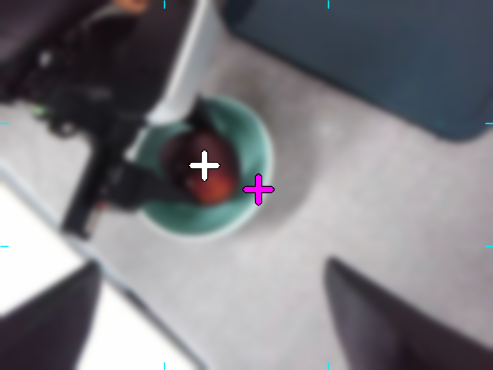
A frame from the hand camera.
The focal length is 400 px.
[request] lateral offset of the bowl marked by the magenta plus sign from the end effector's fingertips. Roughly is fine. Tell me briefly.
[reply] 0.04 meters to the right, more or less.
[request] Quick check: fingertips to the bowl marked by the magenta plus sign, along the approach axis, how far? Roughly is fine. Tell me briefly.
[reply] Something like 0.19 meters.
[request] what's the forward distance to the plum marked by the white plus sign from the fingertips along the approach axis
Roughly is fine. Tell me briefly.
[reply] Roughly 0.16 meters.
